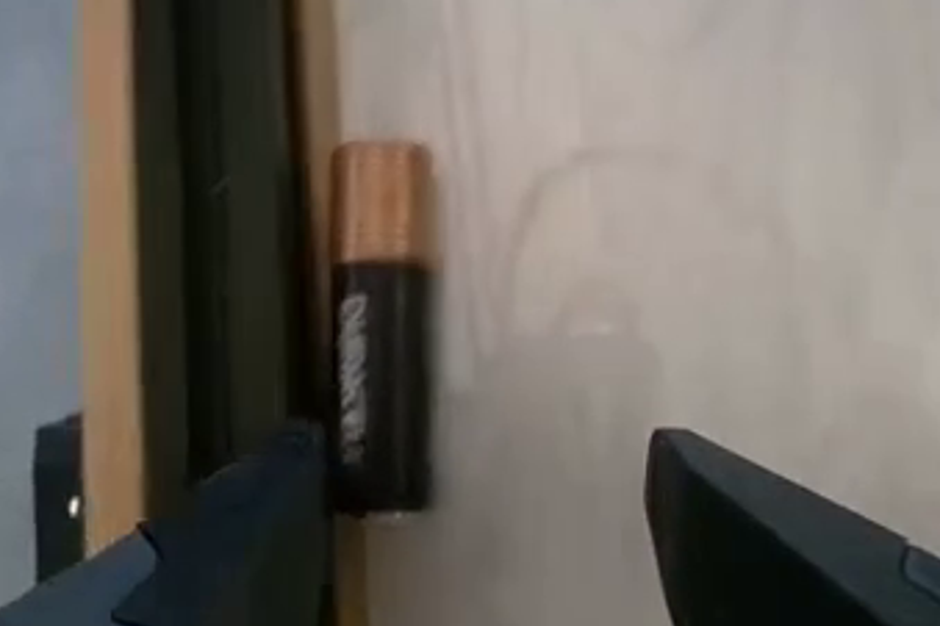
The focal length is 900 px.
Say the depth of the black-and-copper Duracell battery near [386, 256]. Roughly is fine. 4in
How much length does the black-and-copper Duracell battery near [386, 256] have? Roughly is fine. 2in
